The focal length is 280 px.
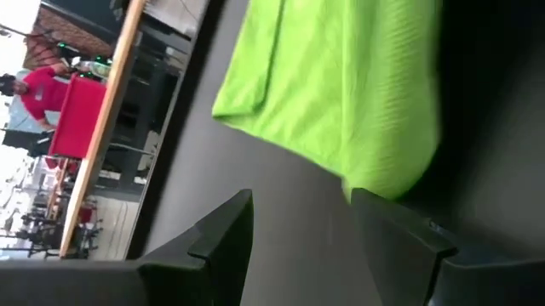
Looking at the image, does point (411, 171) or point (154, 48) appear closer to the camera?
point (411, 171)

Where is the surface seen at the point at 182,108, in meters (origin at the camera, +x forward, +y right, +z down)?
(0.461, -0.154, -0.079)

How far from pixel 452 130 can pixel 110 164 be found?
2.803 metres

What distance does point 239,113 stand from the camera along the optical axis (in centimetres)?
28.1

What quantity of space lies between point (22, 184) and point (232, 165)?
434.2cm

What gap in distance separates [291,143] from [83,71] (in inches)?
104.84

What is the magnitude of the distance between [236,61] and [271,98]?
0.077 meters

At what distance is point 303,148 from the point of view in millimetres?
200

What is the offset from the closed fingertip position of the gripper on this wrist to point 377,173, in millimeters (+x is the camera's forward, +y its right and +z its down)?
(10, 35, -11)

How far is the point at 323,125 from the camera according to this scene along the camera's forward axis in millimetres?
190

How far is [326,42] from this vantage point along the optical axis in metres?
0.209

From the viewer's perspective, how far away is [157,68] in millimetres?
2390

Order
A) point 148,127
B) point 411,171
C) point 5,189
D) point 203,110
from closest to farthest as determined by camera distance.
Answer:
point 411,171, point 203,110, point 148,127, point 5,189

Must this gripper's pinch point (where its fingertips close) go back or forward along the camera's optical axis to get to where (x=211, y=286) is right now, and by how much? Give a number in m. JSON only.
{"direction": "back", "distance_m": 0.050}

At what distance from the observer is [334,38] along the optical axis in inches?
7.97

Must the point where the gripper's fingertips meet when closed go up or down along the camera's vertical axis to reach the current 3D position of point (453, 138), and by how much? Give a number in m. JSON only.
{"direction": "up", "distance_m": 0.027}

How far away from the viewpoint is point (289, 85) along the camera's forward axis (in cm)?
23.5

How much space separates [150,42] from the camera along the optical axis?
204.2 cm

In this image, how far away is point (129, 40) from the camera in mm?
1666

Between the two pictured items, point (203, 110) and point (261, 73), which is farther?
point (203, 110)

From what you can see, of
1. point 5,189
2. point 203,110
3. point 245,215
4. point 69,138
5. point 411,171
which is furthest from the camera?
point 5,189

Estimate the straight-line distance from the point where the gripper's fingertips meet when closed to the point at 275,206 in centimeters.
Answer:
10.6

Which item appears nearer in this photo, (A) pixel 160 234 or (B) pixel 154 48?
(A) pixel 160 234

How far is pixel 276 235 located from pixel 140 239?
0.364 metres

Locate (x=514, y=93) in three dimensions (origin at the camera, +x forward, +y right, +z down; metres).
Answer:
(0.108, 0.095, -0.025)

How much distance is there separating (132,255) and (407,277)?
19.96 inches

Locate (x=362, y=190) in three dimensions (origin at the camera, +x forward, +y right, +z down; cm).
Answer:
(10.1, 3.2, 1.3)
